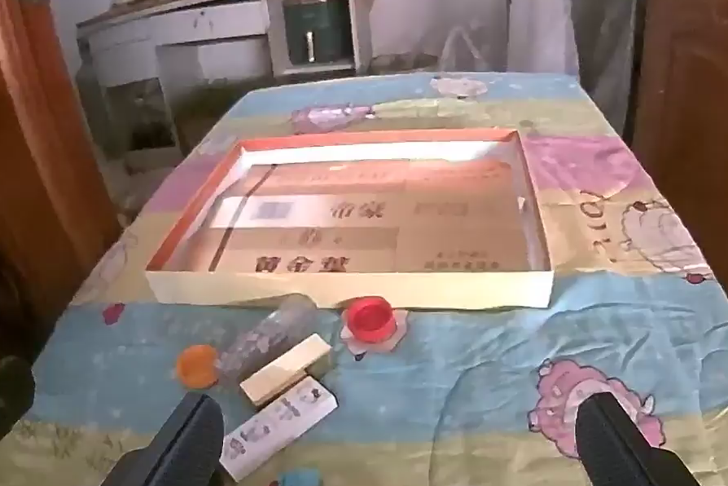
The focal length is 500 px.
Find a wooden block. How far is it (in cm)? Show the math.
Position in the image: (286, 368)
Opposite edges: (248, 397), (324, 340)
Size in the image = sqrt((324 - 248)^2 + (397 - 340)^2) = 95 px
Real size: about 5.8 cm
Depth = focal length * real size / size in the image = 500 * 5.8 / 95 = 30.5 cm
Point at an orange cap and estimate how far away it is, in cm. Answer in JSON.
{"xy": [198, 364], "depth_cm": 30.3}
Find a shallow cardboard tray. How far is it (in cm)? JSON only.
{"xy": [347, 290], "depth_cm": 33.7}
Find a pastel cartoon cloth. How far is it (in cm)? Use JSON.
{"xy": [575, 355], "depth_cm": 29.9}
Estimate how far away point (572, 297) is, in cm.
34.0
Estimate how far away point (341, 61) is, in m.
1.847
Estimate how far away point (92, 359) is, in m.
0.317
